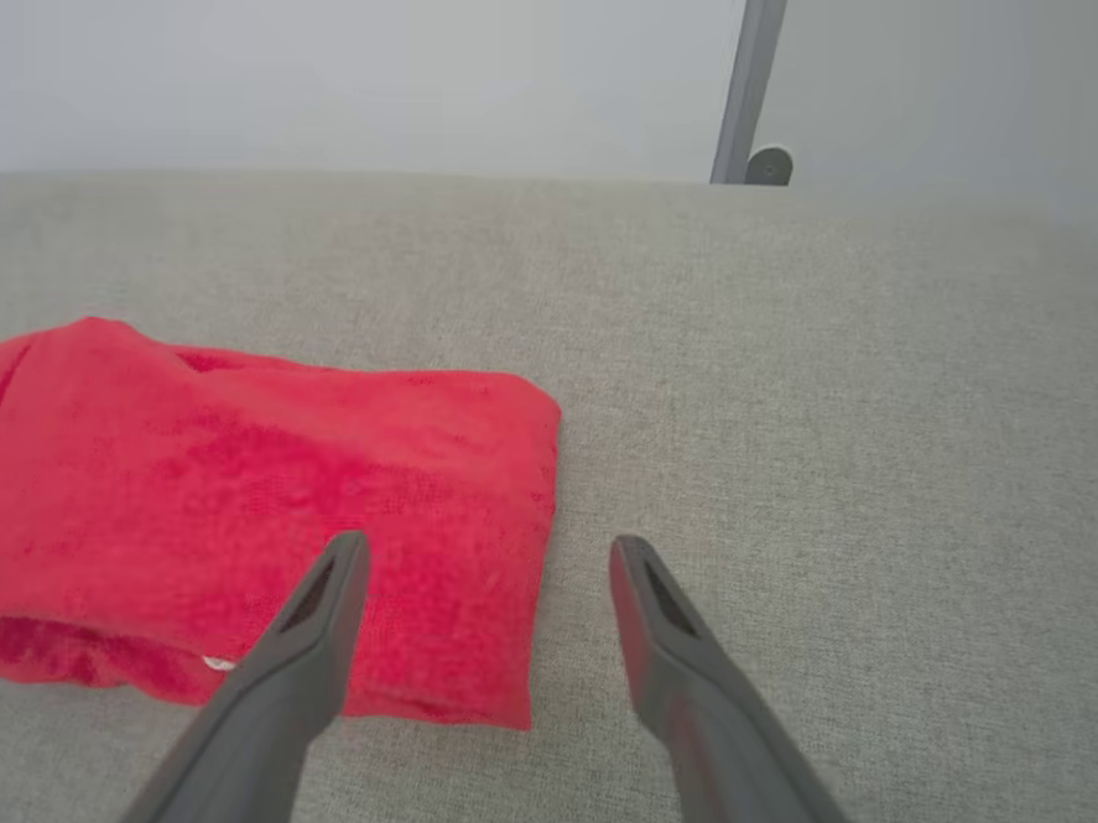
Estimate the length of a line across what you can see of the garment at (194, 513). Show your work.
Actual size ≈ 13.2 cm
Edge pixels: (170, 701), (217, 349)
Apparent size = √((217 - 170)² + (701 - 349)²) = 355 px
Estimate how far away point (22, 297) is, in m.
0.35
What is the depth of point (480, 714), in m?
0.18
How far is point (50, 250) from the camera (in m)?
0.38
